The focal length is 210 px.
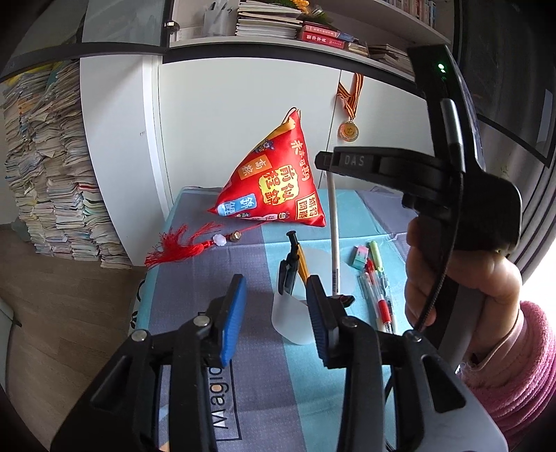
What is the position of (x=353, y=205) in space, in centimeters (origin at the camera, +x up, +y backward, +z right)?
(4.9, -46.4, 17.0)

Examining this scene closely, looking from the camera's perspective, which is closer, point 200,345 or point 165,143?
point 200,345

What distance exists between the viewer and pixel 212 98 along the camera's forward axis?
19.23 inches

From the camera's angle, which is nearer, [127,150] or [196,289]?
[196,289]

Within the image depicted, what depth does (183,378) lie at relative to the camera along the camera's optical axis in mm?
47

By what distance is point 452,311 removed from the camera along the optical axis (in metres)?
0.083

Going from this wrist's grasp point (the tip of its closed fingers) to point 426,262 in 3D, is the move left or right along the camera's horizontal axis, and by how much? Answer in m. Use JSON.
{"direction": "right", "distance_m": 0.089}

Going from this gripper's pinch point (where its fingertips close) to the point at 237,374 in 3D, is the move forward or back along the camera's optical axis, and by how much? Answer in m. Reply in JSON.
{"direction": "forward", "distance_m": 0.056}

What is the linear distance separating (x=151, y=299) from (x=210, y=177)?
1.602 feet

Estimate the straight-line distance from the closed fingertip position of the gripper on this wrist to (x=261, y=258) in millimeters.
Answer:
192

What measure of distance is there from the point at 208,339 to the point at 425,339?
86 millimetres

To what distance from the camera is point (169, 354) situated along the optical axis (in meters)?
0.064

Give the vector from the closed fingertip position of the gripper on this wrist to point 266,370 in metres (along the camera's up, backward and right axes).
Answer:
(-0.122, -0.064, -0.013)

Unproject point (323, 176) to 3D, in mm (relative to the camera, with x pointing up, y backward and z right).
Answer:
(176, -714, 153)

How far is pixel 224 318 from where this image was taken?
81 mm

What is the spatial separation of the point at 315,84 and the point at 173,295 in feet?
2.001

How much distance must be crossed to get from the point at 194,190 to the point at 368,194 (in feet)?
1.402

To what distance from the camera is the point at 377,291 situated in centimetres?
28.0

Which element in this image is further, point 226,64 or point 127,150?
point 127,150

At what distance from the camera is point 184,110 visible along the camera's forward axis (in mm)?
494

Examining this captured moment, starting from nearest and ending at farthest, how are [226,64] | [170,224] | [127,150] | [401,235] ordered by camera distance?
[170,224]
[401,235]
[226,64]
[127,150]

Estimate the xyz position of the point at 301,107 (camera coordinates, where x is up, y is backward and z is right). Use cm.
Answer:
(34.6, -54.7, 6.3)

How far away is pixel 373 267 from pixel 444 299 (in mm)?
233

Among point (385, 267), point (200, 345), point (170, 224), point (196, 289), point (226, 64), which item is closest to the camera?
point (200, 345)

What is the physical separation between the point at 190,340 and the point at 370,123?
0.737m

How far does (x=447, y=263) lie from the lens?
0.078 metres

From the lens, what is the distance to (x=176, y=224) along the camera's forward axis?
35.5 cm
